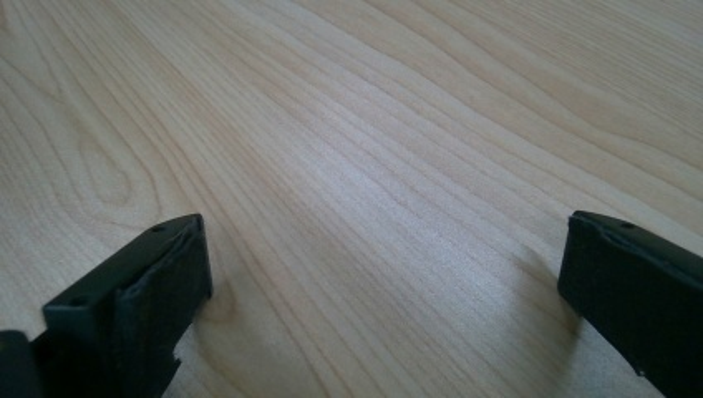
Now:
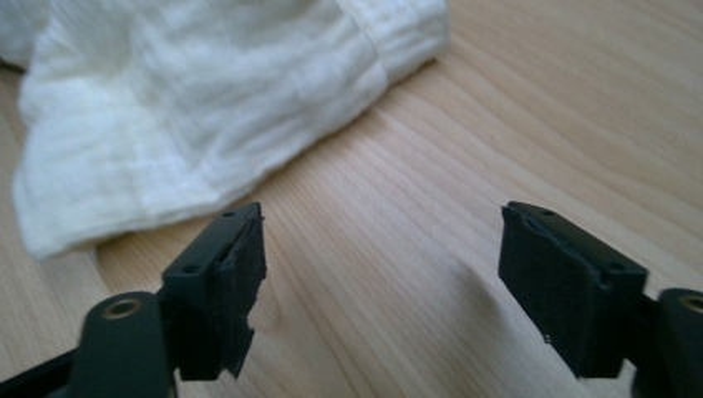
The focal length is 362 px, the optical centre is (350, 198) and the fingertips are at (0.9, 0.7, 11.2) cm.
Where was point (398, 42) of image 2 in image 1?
out of view
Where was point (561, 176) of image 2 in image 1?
[546, 136]
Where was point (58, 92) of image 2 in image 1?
out of view
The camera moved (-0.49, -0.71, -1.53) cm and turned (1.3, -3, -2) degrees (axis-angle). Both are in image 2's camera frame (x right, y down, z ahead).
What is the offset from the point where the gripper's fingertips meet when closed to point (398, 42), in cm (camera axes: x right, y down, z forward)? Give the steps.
In image 1: out of view, so can't triangulate
Estimated depth ≈ 14.3 cm
Right of the camera = (x − centre x) × depth ÷ focal length = (398 − 350) × 14.3 ÷ 362 = 1.9 cm
Down from the camera = (y − centre y) × depth ÷ focal length = (42 − 198) × 14.3 ÷ 362 = -6.2 cm
Offset = (right, down, depth) − fingertips = (1.9, -6.2, 14.3) − (0.9, 0.7, 11.2) = (1.0, -6.9, 3.1) cm
Between the fingers? no
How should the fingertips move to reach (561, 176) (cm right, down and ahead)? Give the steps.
In image 1: (546, 136)
Lens distortion: small
Corrected for the turn = (546, 136) rotated by (-1.3, 3, 2) degrees = (572, 150)
Shift in y = 150 − 176 = -26 px
Pixels from centre = 150 − 198 = -48 px
Depth = (focal length × move down − pixels from centre × move ahead) ÷ shift = (362 × (-0.71) − (-48) × (-1.53)) ÷ (-26) = (-257.02 − 73.44) ÷ (-26) = -330.46 ÷ (-26) = 12.7 cm
Right of the camera = (x − centre x) × depth ÷ focal length = (561 − 350) × 12.7 ÷ 362 = 7.4 cm
Down from the camera = (y − centre y) × depth ÷ focal length = (176 − 198) × 12.7 ÷ 362 = -0.8 cm
Offset = (right, down, depth) − fingertips = (7.4, -0.8, 12.7) − (0.9, 0.7, 11.2) = (6.5, -1.5, 1.5) cm
Between the fingers? no
